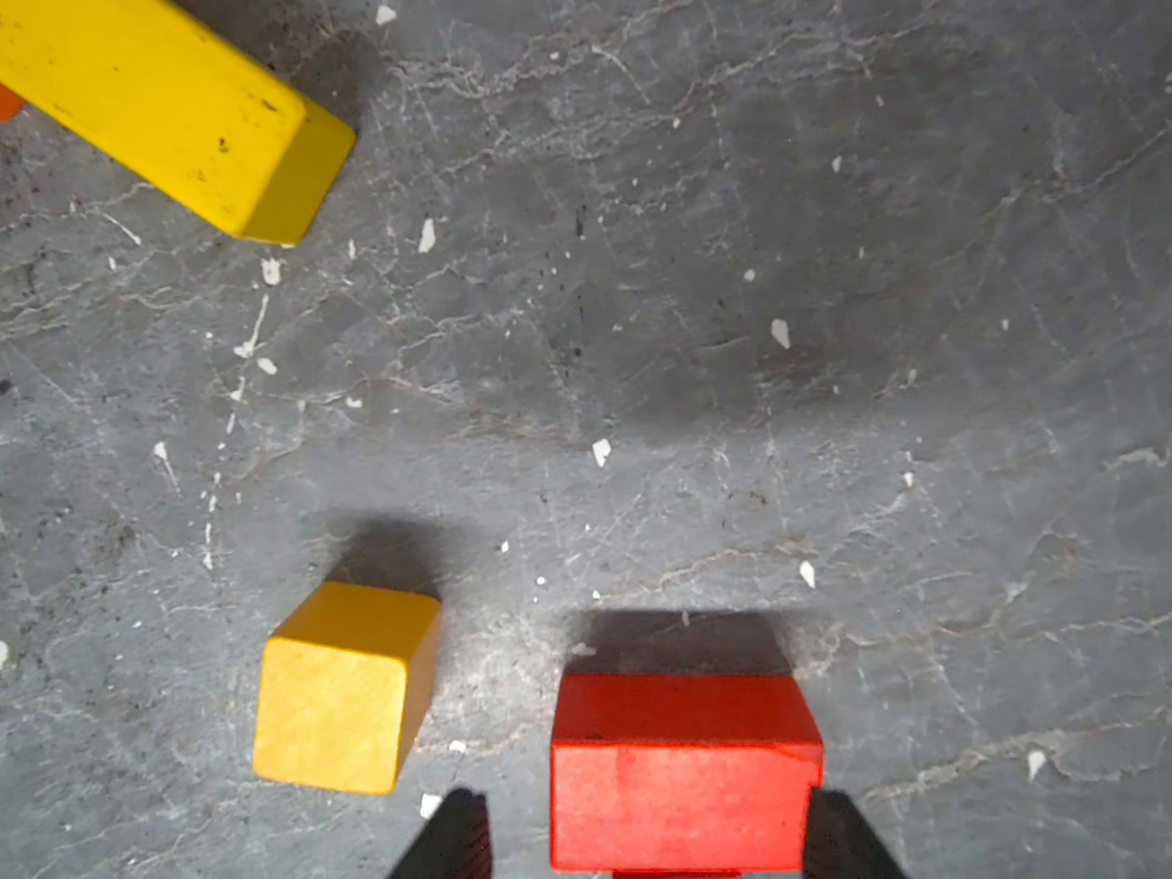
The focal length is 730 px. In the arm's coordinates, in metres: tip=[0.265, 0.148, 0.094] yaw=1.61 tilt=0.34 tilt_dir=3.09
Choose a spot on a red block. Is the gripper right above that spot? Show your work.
Red block: at (684, 760)
Spot straight below the gripper: (658, 579)
Gap right in the image ≈ 0.005 m
Gap up in the image ≈ -0.028 m
Image right, in the arm's axes = (cos(yaw), sin(yaw)) = (cos(1.61), sin(1.61)) = (-0.039, 0.999)
Image up, in the arm's axes = (-sin(yaw), cos(yaw)) = (-0.999, -0.039)
Move = gap right × image right + gap up × image up = 0.005 × (-0.039, 0.999) + (-0.028) × (-0.999, -0.039) = (0.028, 0.006) m
Target = tip + move = (0.265, 0.148) + (0.028, 0.006) = (0.293, 0.154) m
Distance to move = √(0.028² + 0.006²) = 0.029 m
Lined up (within 0.02 m)? 0.029 ≥ 0.02, so no
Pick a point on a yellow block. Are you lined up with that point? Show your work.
Yellow block: at (69, 33)
Spot straight below the gripper: (658, 579)
Gap right in the image ≈ -0.108 m
Gap up in the image ≈ 0.108 m
Image right, in the arm's axes = (cos(yaw), sin(yaw)) = (cos(1.61), sin(1.61)) = (-0.039, 0.999)
Image up, in the arm's axes = (-sin(yaw), cos(yaw)) = (-0.999, -0.039)
Move = gap right × image right + gap up × image up = -0.108 × (-0.039, 0.999) + 0.108 × (-0.999, -0.039) = (-0.104, -0.112) m
Target = tip + move = (0.265, 0.148) + (-0.104, -0.112) = (0.161, 0.036) m
Distance to move = √((-0.104)² + (-0.112)²) = 0.153 m
Lined up (within 0.02 m)? 0.153 ≥ 0.02, so no
